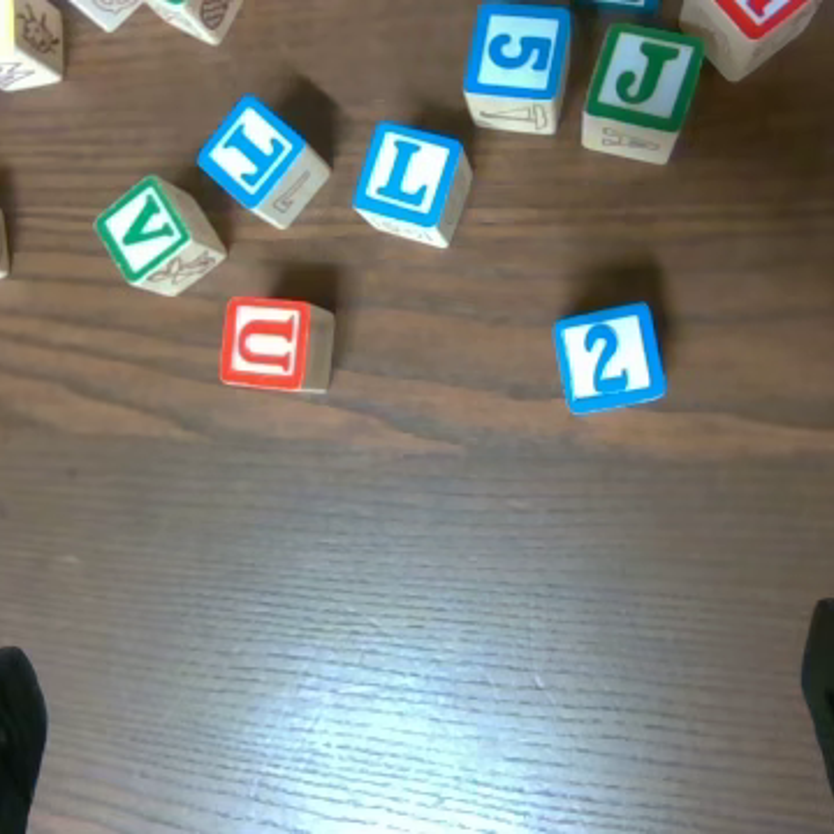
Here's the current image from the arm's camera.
If this photo were printed as a transparency, would the block at pixel <255, 158> appear on the left or right when viewed face-up?
Answer:
Left.
Which side edge of the image is the blue-bordered cube at pixel <605, 339> not nearer to than the block at pixel <255, 158>, left or right?
Answer:
Left.
